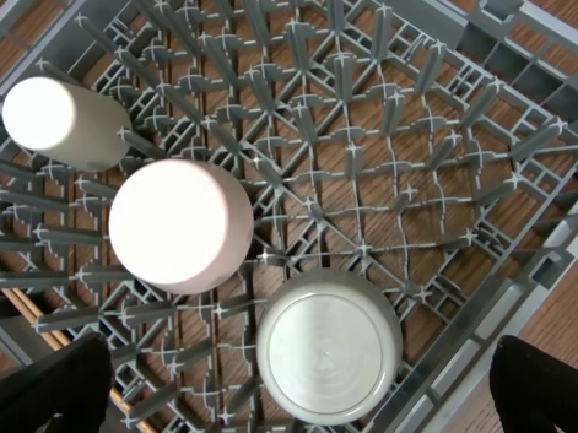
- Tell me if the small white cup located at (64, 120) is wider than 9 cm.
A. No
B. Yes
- A. No
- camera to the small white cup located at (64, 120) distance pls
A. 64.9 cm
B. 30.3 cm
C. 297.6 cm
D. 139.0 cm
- B. 30.3 cm
